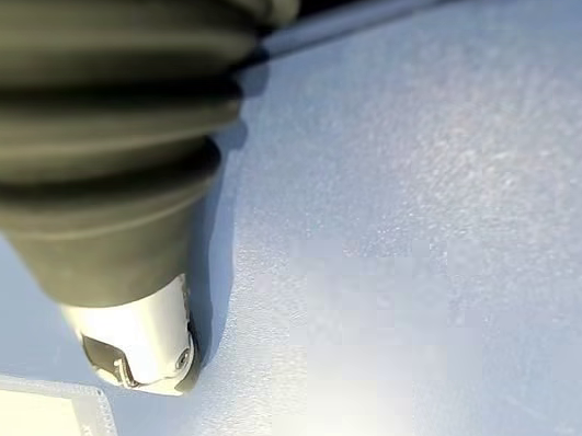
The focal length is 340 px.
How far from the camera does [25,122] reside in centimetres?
9.5

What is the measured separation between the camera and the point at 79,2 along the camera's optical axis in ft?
0.28

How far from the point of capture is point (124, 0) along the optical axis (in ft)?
0.30

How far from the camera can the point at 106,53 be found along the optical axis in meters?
0.10

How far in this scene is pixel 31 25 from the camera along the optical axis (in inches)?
3.31

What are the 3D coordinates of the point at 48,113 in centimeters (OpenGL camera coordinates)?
(-7.1, 3.1, -9.6)

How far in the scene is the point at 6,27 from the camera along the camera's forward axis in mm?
82

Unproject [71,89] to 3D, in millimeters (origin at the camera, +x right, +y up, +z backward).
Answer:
(-65, 38, -98)

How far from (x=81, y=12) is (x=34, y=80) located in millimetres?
23

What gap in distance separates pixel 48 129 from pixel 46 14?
31 mm

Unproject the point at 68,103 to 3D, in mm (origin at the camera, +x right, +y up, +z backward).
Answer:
(-66, 34, -98)

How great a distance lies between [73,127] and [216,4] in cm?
5.9

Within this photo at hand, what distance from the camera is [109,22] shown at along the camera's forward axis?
3.68 inches

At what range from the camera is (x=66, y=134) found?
0.10 m

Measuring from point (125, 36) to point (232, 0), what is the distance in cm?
3.8

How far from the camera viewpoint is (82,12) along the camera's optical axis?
0.290 ft

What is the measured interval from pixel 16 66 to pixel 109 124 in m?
0.03
